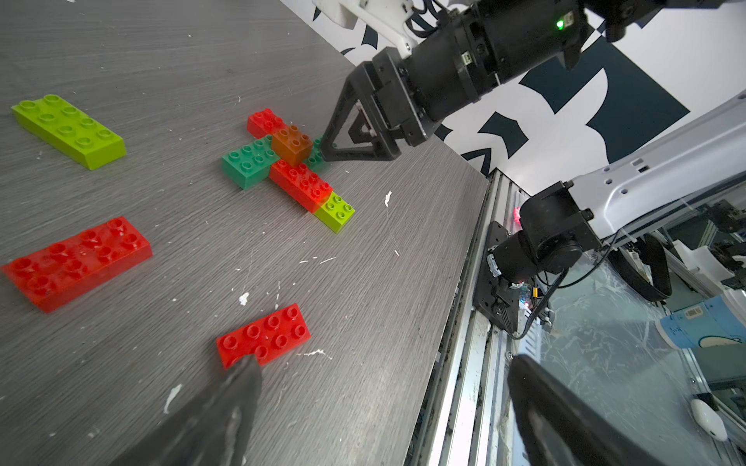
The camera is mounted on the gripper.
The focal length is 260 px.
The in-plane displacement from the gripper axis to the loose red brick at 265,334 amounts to 9.1cm to the left and 7.9cm down.
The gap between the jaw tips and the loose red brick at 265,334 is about 14.8cm.
